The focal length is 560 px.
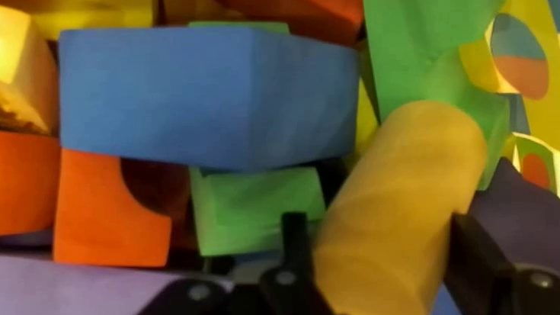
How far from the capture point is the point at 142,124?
168 millimetres

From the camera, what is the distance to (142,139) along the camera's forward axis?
0.169 metres

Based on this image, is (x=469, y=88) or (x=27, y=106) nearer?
(x=27, y=106)

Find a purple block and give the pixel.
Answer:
[36,307]

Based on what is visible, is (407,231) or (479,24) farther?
(479,24)

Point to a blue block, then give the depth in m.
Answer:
(158, 94), 0.164 m

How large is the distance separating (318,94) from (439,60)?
0.045 meters

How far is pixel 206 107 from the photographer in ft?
0.524

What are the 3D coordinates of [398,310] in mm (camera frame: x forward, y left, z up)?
(146, -31, -40)

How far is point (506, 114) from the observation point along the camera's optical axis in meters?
0.220

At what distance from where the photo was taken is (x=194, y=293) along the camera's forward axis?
0.370ft

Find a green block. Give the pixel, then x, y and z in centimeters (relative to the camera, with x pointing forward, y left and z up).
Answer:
(433, 14), at (18.3, -4.9, 4.6)

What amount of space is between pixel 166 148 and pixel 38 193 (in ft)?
0.244

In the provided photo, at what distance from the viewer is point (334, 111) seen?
19.5 centimetres

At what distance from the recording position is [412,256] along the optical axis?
148mm

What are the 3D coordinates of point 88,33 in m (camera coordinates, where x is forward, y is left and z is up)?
(0.170, 0.058, 0.037)

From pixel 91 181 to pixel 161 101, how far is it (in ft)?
0.153

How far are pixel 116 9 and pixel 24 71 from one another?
4.5 cm

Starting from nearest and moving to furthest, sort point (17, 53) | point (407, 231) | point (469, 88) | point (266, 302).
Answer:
1. point (266, 302)
2. point (407, 231)
3. point (17, 53)
4. point (469, 88)

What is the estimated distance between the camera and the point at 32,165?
20.8 cm

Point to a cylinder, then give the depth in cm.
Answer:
(409, 167), 16.8 cm
